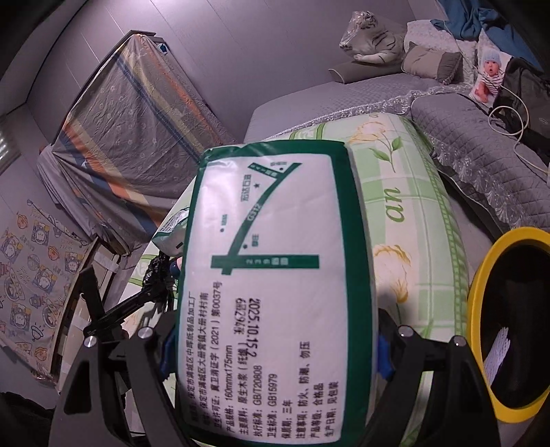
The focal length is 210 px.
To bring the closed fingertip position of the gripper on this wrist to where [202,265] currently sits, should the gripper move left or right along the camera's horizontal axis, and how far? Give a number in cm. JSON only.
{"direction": "left", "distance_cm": 3.0}

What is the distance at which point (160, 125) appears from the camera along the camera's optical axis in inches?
47.92

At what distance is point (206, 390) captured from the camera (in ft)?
0.211

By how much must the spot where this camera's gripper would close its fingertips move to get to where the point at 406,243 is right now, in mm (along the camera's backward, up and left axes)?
(-81, 26, -150)

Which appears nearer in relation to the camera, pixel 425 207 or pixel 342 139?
pixel 425 207

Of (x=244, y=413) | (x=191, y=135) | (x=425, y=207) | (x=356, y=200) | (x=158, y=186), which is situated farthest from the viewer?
(x=158, y=186)

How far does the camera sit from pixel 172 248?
1.050 feet

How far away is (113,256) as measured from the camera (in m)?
2.105

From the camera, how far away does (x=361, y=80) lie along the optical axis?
1.195m

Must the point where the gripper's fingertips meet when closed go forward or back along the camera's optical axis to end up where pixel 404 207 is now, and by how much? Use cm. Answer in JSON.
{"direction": "forward", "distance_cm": 11.1}

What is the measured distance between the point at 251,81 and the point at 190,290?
1.963 m

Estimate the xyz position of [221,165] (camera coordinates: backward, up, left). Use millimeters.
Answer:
(-100, 34, 27)

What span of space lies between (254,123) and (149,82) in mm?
837

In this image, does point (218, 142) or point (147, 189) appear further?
point (147, 189)

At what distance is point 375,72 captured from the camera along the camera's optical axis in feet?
3.692

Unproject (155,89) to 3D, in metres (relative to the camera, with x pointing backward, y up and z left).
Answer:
(-1.018, 0.990, 0.816)

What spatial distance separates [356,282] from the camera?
0.249 ft

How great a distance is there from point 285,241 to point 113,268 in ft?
9.132

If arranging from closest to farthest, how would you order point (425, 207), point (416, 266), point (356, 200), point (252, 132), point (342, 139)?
point (356, 200)
point (416, 266)
point (425, 207)
point (342, 139)
point (252, 132)

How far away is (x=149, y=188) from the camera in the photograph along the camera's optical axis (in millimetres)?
1566

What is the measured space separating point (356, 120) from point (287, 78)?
4.848 feet

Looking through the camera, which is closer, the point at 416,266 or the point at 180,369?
the point at 180,369

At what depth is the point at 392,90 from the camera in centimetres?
86.6

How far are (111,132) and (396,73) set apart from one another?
2286 mm

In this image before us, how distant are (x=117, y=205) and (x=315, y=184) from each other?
223.1cm

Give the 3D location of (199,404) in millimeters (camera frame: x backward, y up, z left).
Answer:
(-60, -68, 30)

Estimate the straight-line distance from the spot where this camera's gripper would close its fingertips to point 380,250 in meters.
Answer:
0.152
